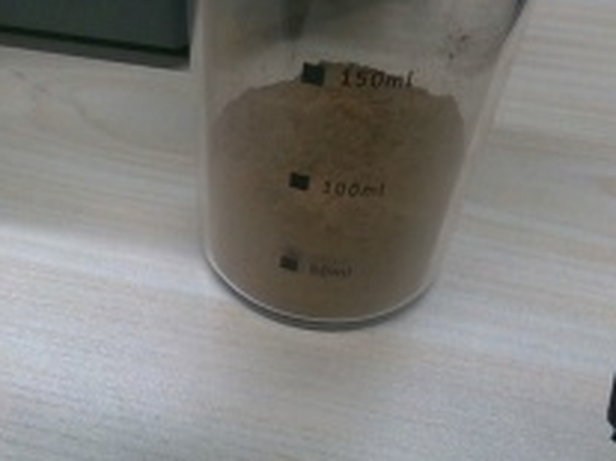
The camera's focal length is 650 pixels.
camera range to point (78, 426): 132 mm
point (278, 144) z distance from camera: 129 mm
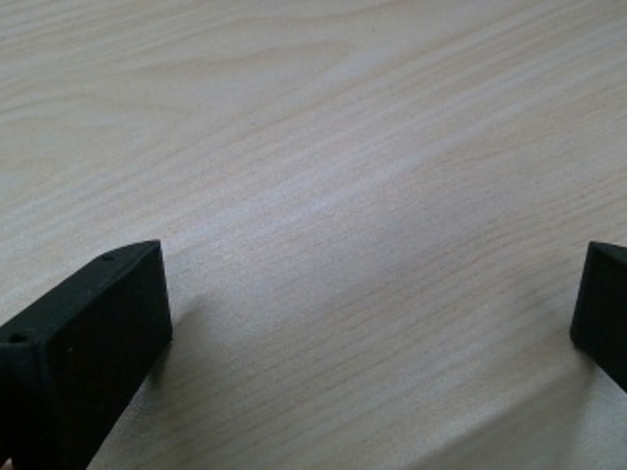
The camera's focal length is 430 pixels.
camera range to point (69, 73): 189 mm
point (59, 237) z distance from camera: 153 mm
